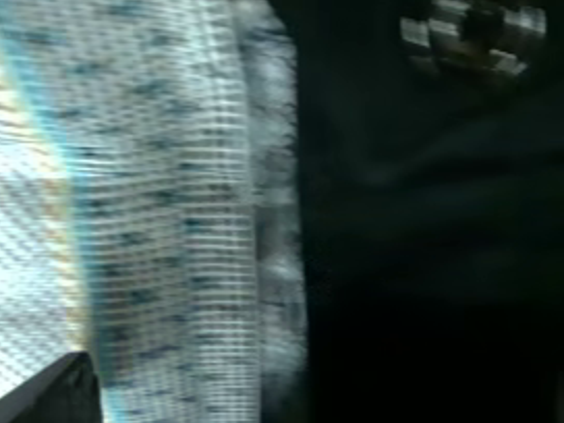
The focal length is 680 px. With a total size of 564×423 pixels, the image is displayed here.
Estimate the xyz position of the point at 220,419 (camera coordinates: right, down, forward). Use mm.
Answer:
(-9, 33, 111)

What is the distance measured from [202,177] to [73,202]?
0.018 metres

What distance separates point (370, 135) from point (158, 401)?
0.171ft

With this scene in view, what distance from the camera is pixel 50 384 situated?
8.6cm

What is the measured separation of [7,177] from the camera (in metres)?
0.093

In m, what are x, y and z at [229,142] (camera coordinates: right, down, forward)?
(-0.007, -0.010, 0.092)

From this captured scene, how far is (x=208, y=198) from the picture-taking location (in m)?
0.096

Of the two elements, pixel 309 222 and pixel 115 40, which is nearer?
pixel 115 40

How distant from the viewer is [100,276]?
3.91 inches

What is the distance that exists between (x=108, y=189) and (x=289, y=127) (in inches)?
1.04

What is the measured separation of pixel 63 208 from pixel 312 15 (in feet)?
0.141

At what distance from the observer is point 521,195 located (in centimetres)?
10.8

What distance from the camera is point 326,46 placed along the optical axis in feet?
0.301

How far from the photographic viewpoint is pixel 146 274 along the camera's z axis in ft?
0.327

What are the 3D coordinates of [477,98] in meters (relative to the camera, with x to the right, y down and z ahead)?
(0.030, -0.017, 0.099)

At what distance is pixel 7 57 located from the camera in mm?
81

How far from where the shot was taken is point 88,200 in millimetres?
94

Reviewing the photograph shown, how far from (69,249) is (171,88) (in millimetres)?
28

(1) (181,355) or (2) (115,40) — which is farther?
(1) (181,355)

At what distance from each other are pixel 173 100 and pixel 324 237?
3.4 cm
